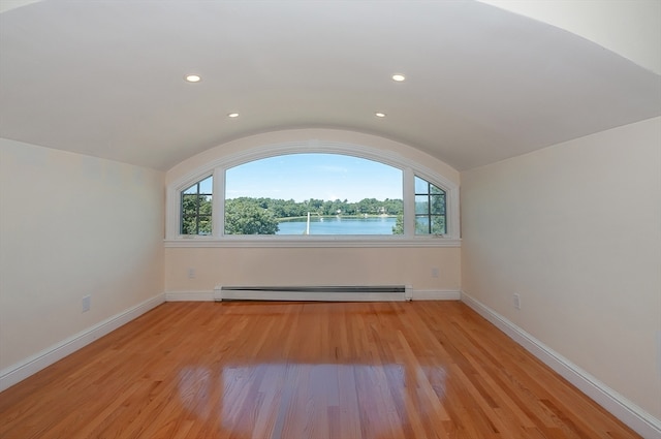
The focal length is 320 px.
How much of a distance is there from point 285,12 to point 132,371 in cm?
270

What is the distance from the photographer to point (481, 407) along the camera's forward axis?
79.9 inches

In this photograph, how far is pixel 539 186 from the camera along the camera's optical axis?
276 cm

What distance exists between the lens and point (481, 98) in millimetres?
2301

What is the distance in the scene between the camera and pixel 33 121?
221 centimetres

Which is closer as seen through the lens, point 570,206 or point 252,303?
point 570,206

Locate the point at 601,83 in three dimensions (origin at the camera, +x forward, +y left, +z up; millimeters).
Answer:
(1633, -1362, 685)

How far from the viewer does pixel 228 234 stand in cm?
461

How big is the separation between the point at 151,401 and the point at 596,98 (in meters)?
3.21

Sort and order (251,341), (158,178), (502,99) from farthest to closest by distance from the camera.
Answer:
(158,178)
(251,341)
(502,99)

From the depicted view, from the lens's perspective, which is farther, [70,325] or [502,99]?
[70,325]

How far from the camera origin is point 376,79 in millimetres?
2414

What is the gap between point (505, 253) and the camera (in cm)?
335

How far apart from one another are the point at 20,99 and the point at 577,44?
298 cm

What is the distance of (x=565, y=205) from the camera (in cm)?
245

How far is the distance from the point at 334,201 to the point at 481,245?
207cm

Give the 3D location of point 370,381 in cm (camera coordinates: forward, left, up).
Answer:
(235, -29, -117)

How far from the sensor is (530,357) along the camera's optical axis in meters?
2.72

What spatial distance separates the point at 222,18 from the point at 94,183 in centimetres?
237

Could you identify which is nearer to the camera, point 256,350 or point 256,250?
point 256,350

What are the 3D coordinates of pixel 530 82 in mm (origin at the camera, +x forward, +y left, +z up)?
(1866, -1148, 789)

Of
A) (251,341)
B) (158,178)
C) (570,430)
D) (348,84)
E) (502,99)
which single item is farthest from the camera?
(158,178)

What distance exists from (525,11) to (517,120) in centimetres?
121
